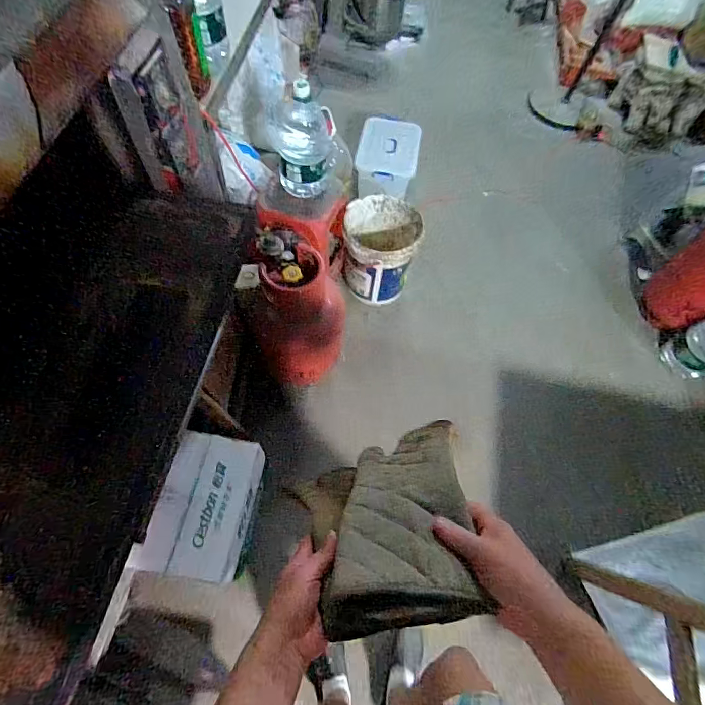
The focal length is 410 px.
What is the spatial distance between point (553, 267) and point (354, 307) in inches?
45.93

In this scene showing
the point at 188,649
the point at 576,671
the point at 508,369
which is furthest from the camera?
the point at 508,369

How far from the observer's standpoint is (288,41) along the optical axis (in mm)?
2345

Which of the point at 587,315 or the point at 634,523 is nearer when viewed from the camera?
the point at 634,523

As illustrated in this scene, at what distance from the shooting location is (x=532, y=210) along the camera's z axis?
2.187m

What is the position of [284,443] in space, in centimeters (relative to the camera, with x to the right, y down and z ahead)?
(-24.8, 33.1, 147.7)

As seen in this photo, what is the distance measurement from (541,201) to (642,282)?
0.654 m

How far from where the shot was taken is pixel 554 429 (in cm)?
179.8

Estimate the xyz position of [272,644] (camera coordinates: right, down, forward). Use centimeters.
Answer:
(-7.9, 28.7, 39.9)

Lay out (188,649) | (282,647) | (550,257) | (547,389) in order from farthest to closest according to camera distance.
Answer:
1. (550,257)
2. (547,389)
3. (188,649)
4. (282,647)

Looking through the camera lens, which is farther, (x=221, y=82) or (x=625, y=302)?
(x=625, y=302)

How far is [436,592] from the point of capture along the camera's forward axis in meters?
0.399

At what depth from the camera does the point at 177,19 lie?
97.3 cm

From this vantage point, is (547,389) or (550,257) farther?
(550,257)

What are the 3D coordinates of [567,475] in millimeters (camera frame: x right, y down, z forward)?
(914, 523, 1730)

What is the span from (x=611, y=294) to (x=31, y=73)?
233.2cm

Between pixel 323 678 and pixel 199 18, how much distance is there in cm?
193.9

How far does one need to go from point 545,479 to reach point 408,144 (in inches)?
67.09

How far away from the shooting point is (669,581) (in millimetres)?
1497

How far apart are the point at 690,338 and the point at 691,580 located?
97.8cm

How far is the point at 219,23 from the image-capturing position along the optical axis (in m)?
1.207

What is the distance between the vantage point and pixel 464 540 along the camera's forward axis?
0.432 meters

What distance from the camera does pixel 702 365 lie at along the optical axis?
176.0cm
